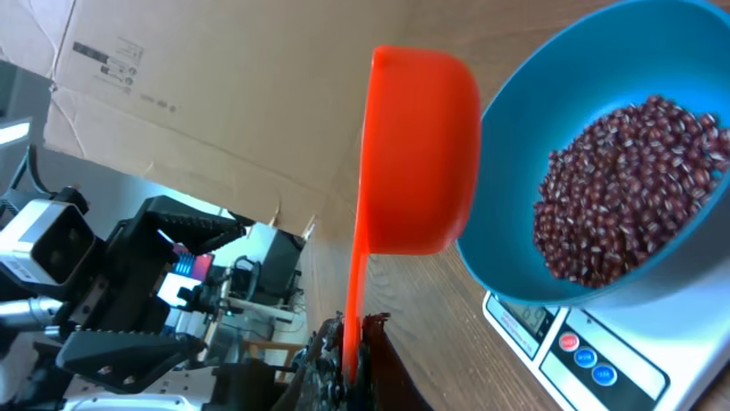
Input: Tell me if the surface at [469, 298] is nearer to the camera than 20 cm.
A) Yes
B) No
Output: B)
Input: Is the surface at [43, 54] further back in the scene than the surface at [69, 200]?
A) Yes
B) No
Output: A)
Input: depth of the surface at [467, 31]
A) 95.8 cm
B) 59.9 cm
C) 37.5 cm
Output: B)
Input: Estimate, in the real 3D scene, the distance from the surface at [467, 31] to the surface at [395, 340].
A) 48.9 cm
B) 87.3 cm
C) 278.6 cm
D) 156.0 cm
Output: A)
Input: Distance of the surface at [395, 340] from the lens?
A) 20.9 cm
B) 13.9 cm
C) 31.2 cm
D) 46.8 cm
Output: D)
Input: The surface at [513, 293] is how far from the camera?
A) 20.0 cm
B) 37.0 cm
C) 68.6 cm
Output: A)
